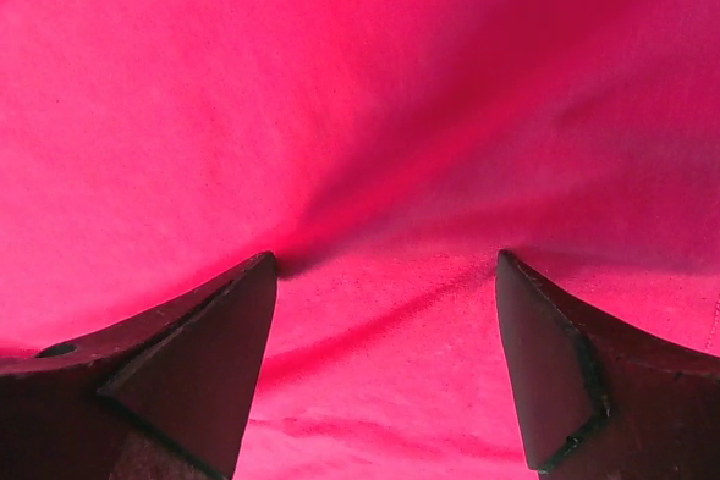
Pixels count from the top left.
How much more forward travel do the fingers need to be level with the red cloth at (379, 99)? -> ~0.8 in
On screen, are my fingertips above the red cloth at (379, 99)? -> no
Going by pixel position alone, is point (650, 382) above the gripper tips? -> no
